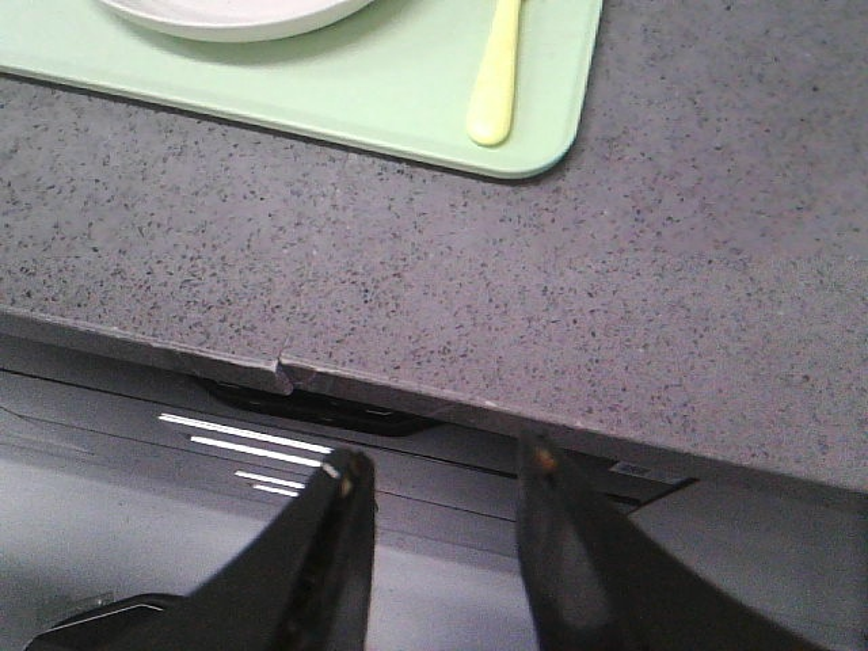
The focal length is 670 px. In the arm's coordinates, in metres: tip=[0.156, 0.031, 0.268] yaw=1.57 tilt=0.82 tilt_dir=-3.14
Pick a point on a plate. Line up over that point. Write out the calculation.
Plate: pixel (227, 21)
Where the gripper would land: (451, 627)
Offset right in the image: about -0.115 m
Offset up in the image: about 0.288 m
Image right, in the arm's axes = (cos(yaw), sin(yaw)) = (cos(1.57), sin(1.57)) = (0.001, 1.000)
Image up, in the arm's axes = (-sin(yaw), cos(yaw)) = (-1.000, 0.001)
Move = offset right * image right + offset up * image up = -0.115 * (0.001, 1.000) + 0.288 * (-1.000, 0.001) = (-0.288, -0.115) m
New position = tip + move = (0.156, 0.031) + (-0.288, -0.115) = (-0.132, -0.084) m
Distance to move = sqrt((-0.288)^2 + (-0.115)^2) = 0.310 m
Lined up already (within 0.02 m)? 0.310 >= 0.02, so no
